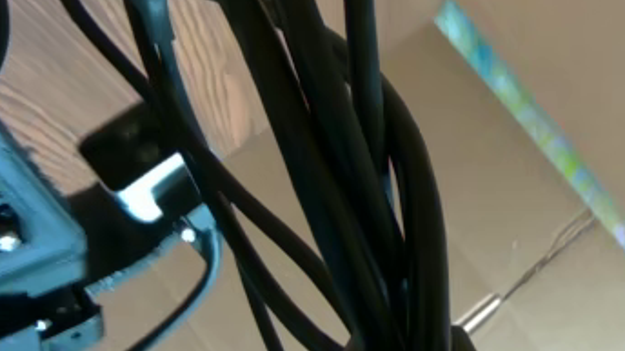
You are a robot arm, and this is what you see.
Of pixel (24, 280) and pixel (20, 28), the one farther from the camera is pixel (20, 28).
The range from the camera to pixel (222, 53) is 26.7 inches.
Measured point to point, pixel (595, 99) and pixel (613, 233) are 10.7 inches apart.
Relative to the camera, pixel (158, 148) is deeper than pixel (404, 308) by 6.6 inches.
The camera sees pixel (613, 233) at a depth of 35.7 inches.
